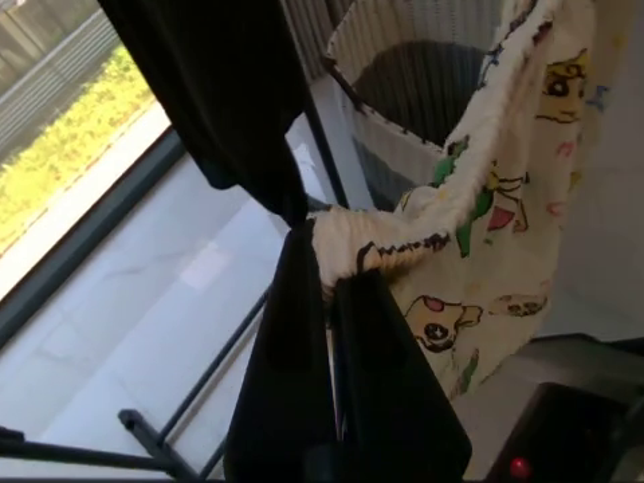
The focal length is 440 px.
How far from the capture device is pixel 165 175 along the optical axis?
1.134 metres

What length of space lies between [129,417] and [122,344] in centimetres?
16.3

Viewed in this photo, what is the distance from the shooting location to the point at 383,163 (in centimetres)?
78.6

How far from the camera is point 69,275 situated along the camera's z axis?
1.039 m

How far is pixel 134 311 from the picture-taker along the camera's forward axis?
0.965 metres

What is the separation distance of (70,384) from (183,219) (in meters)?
0.445

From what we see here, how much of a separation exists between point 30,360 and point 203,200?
543 mm

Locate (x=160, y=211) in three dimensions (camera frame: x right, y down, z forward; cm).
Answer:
(-41.0, -7.8, 108.5)

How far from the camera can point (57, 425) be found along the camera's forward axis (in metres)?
0.867

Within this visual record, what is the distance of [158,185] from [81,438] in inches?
24.11

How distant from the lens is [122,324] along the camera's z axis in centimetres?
95.5

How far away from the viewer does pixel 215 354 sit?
2.893 ft

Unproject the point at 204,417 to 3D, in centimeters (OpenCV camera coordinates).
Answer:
(-22.5, 33.8, 82.7)

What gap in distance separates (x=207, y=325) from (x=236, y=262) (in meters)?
0.153

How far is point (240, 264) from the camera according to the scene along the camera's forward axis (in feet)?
3.181

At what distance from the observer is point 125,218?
43.03 inches

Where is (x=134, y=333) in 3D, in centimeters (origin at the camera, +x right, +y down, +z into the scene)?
(-41.3, 20.2, 93.9)

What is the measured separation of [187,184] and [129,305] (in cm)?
33.6
